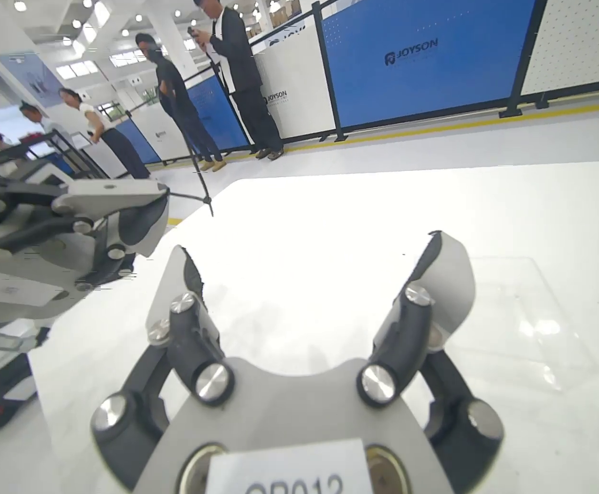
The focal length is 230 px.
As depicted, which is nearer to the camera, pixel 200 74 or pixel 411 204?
pixel 411 204

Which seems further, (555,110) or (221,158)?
(221,158)

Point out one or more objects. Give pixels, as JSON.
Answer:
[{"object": "clear plastic sheet", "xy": [520, 319]}]

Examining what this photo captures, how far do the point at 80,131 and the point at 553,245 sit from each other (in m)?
5.107

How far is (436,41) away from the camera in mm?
1525

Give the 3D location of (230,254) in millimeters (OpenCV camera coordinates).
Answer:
(-123, 12, 405)

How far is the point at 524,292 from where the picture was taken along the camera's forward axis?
0.207 meters

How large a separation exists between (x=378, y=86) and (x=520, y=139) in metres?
1.179

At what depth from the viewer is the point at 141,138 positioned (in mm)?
3937

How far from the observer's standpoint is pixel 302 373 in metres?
0.220

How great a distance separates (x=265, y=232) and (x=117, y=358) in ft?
0.946

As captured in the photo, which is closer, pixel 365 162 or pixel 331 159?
pixel 365 162

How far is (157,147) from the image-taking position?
3937 millimetres

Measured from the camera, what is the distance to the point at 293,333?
0.836 ft

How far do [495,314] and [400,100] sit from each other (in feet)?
7.598

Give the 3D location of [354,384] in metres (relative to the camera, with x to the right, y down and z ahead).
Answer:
(0.015, 0.037, 0.059)

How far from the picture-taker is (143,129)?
147.89 inches

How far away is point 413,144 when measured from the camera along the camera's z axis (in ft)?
5.735
